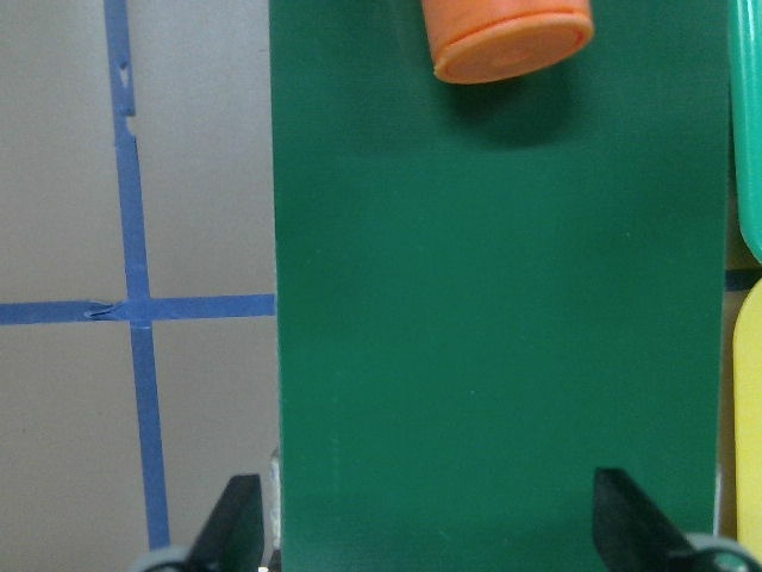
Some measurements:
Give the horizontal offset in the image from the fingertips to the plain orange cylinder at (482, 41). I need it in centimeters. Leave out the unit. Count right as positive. 1.5
